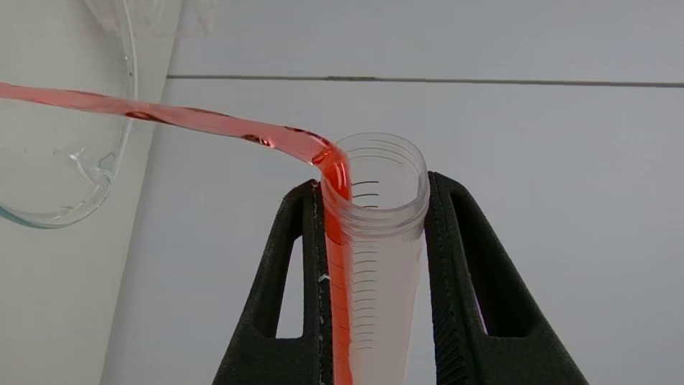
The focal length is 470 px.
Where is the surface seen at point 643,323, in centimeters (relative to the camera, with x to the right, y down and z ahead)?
(22.5, 9.8, 34.7)

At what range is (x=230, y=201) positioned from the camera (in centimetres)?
39.1

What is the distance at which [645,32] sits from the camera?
1.470 feet

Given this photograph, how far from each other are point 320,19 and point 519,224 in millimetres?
271

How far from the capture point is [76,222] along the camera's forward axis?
0.29 meters

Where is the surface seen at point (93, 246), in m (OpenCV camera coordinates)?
(-0.168, 0.037, 0.312)

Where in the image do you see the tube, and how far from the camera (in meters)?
[373, 273], 0.162 meters

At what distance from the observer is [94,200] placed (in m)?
0.31

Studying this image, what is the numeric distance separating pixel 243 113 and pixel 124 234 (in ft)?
0.48

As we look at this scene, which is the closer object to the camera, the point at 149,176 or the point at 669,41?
the point at 149,176

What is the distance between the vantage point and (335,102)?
0.43m

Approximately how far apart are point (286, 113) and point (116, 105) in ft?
0.47

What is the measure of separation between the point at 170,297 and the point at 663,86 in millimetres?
464

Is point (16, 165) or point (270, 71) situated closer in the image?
point (16, 165)

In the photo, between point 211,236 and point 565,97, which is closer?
point 211,236

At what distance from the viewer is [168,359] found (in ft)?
1.11

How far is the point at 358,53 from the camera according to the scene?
1.485 ft

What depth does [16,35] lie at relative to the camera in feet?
0.79
